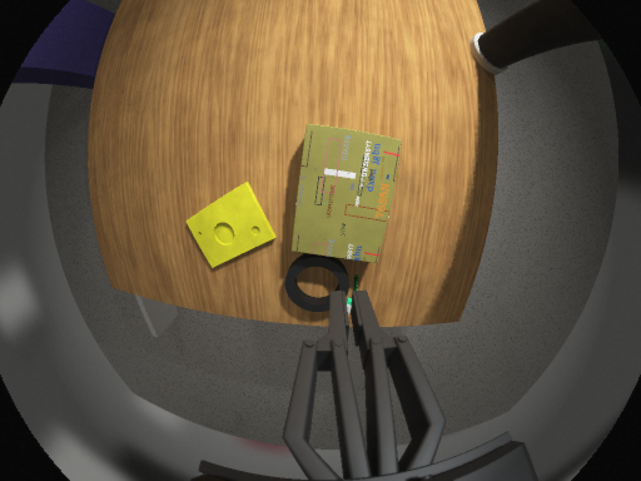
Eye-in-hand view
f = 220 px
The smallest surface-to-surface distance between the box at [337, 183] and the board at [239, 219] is 3 centimetres.
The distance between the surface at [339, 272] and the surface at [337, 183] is 14 centimetres.
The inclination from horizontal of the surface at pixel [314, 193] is 0°.
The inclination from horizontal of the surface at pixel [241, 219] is 0°.
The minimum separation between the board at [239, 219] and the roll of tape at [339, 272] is 5 centimetres.
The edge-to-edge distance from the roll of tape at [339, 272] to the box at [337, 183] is 1 centimetre.
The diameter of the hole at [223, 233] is 4 centimetres.
